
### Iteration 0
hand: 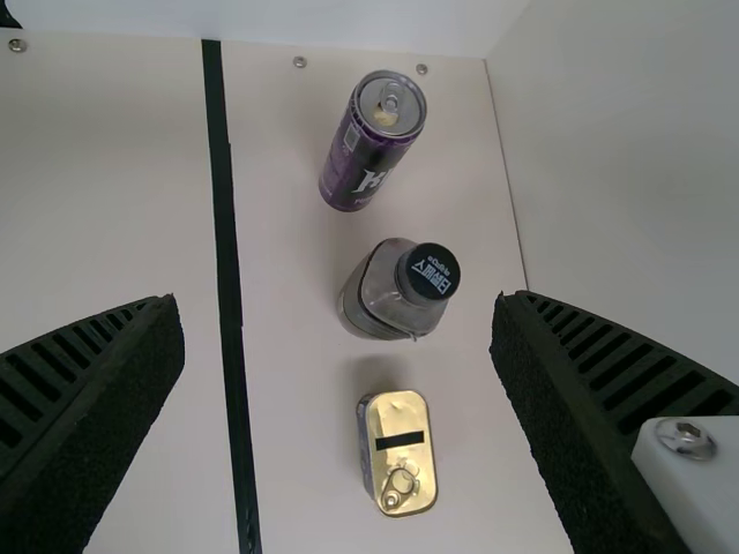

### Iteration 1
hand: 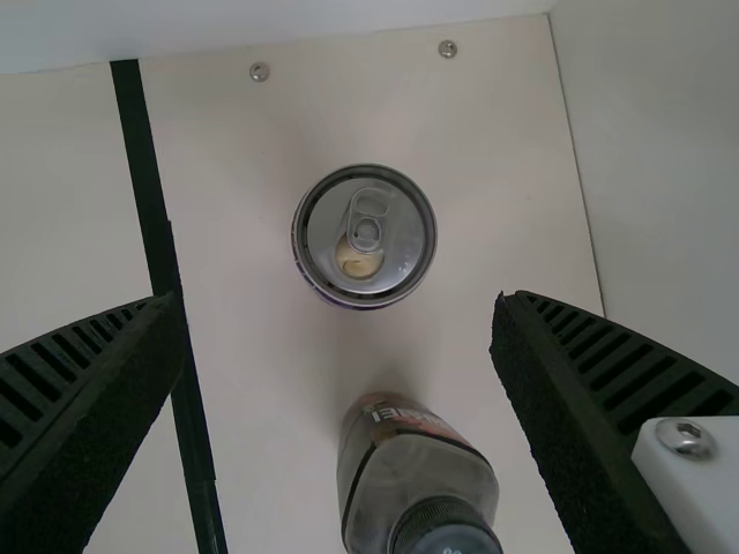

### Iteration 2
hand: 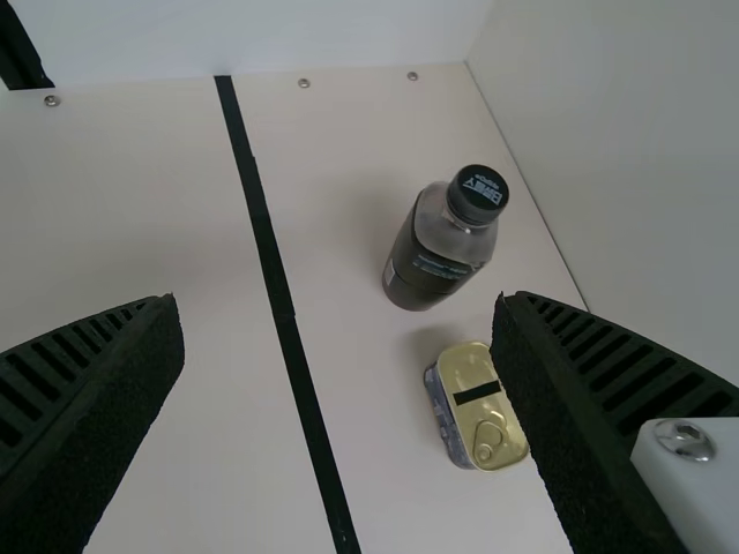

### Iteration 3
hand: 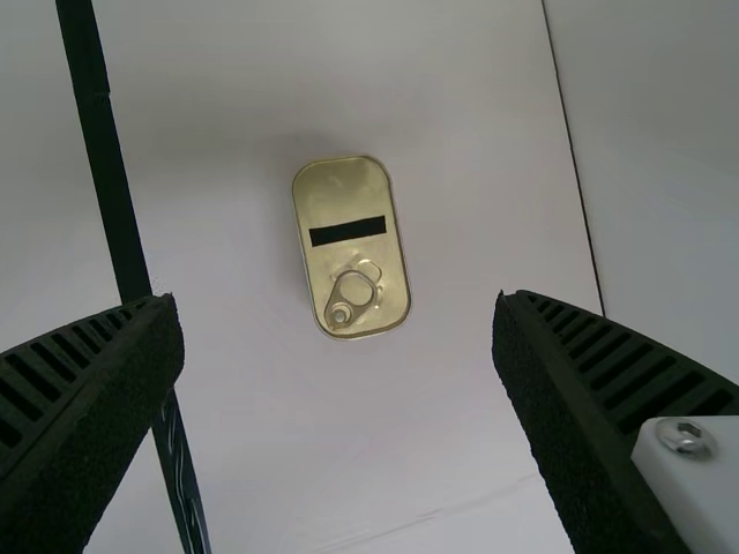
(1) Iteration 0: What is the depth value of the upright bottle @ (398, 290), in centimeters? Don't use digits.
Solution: thirty centimetres
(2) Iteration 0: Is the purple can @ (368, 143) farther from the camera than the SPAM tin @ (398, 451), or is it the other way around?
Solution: the SPAM tin
